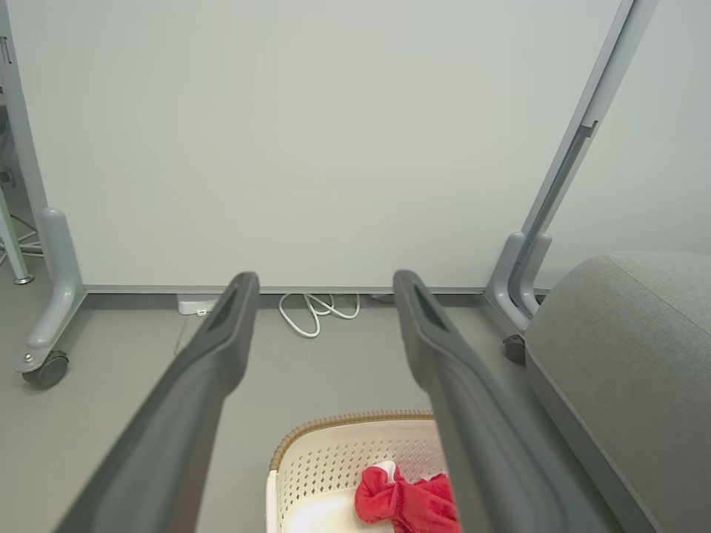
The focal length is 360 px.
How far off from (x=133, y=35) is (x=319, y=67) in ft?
0.903

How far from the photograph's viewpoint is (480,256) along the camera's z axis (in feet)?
2.852

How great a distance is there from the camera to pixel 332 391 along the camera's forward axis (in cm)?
68.0

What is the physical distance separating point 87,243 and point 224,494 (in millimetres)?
500

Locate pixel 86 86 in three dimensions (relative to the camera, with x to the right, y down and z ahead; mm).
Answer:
(-405, -271, 504)

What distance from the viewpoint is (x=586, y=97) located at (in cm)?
70.2

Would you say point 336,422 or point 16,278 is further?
point 16,278

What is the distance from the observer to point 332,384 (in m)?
0.694

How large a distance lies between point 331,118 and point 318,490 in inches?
22.72

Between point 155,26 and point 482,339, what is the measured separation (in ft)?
2.890

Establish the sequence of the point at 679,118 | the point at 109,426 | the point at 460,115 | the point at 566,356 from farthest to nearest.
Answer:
the point at 679,118
the point at 460,115
the point at 566,356
the point at 109,426

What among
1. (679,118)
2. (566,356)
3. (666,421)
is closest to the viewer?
(666,421)

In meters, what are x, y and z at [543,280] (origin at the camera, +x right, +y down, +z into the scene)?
(0.496, 0.036, 0.975)

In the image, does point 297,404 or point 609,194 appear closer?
point 297,404

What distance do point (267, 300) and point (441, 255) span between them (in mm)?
422

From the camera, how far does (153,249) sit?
2.209ft

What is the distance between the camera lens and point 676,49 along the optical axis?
26.46 inches

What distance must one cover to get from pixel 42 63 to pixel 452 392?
27.49 inches

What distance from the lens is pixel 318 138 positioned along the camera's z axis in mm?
627

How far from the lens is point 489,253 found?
2.856 ft

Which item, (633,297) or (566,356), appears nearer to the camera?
(633,297)

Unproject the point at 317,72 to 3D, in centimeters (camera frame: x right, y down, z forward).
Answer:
(-6.1, -31.4, 56.9)

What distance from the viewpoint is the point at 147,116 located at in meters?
0.546
